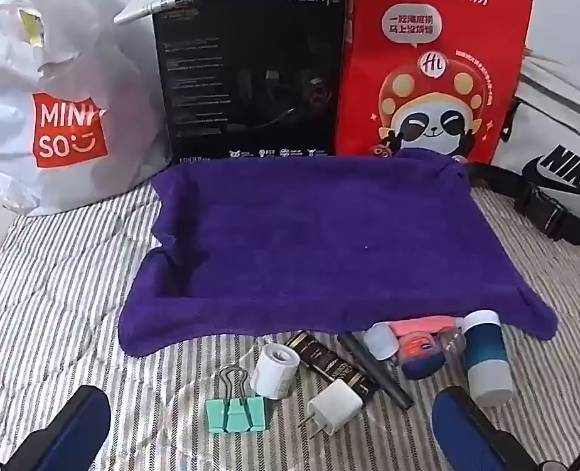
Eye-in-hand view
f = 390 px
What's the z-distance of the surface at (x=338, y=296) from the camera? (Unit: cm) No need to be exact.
30 centimeters

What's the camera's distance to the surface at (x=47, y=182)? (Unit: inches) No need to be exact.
15 inches

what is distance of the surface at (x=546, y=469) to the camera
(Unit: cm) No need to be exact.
6 centimeters

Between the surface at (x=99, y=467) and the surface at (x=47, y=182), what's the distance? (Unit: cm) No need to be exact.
32 centimeters

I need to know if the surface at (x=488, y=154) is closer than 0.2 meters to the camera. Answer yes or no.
No

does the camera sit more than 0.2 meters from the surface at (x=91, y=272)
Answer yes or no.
Yes

